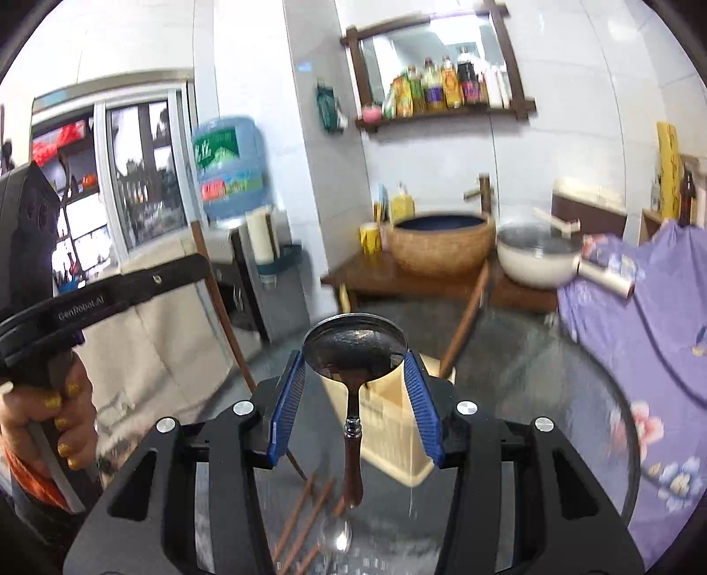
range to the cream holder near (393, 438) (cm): 25
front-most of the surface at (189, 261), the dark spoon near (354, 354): dark spoon near (354, 354)
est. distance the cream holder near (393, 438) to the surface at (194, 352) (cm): 111
